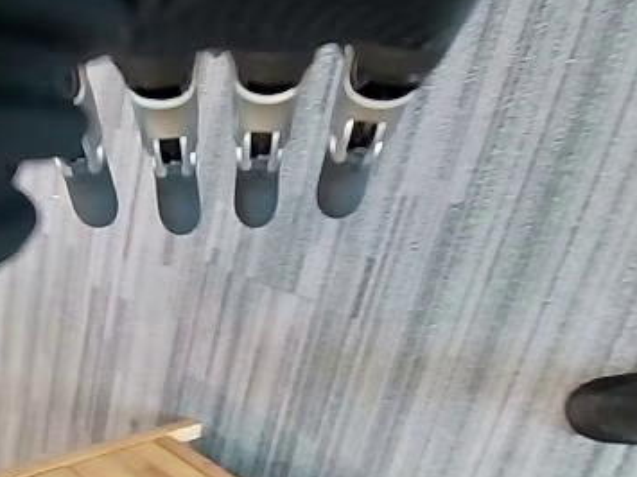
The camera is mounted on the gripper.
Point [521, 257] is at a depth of 619 mm.
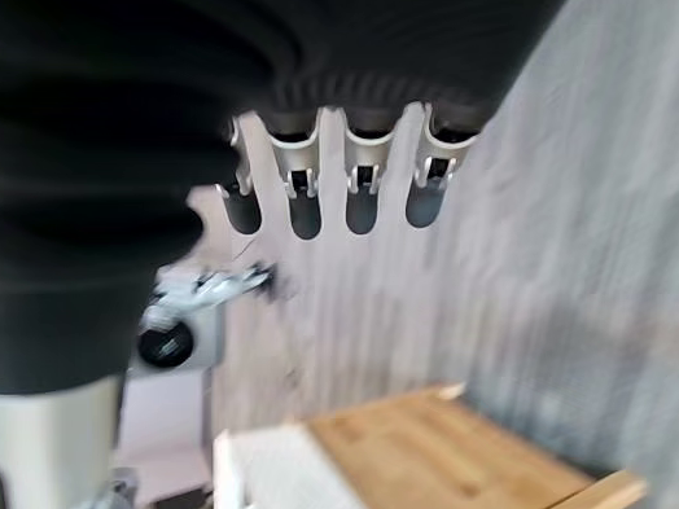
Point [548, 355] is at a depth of 682 mm.
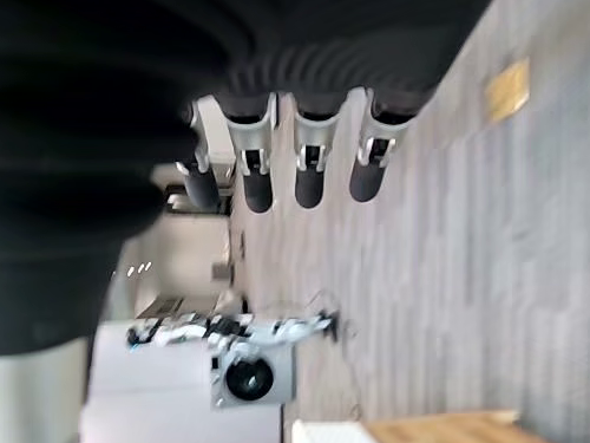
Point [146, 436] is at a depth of 2146 mm.
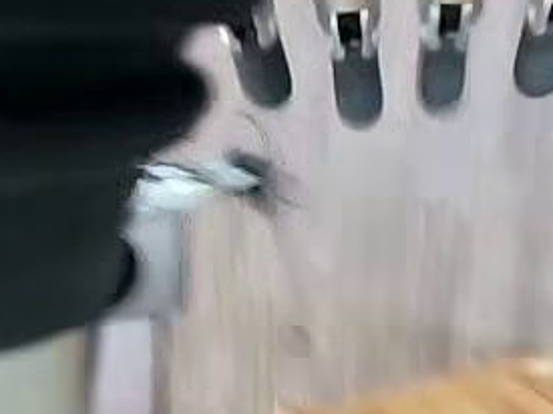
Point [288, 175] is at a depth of 1361 mm.
